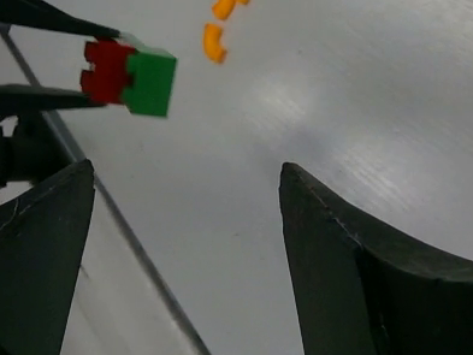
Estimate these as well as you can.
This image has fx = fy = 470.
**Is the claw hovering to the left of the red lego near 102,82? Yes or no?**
No

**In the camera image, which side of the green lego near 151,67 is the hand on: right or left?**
right

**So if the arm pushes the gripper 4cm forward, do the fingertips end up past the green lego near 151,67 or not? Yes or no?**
No

